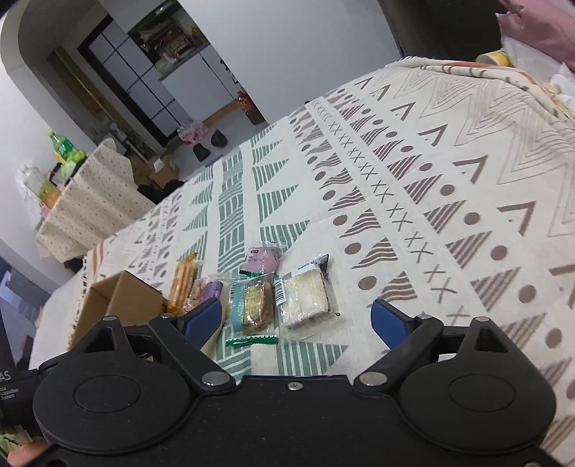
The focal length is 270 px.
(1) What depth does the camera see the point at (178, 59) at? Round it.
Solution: 2.0 metres
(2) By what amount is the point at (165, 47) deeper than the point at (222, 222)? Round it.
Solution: 1.7 metres
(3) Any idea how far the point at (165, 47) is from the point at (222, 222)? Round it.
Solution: 3.0 metres
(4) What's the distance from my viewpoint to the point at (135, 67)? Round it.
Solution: 2.3 metres
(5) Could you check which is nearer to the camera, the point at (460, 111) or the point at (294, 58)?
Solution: the point at (460, 111)
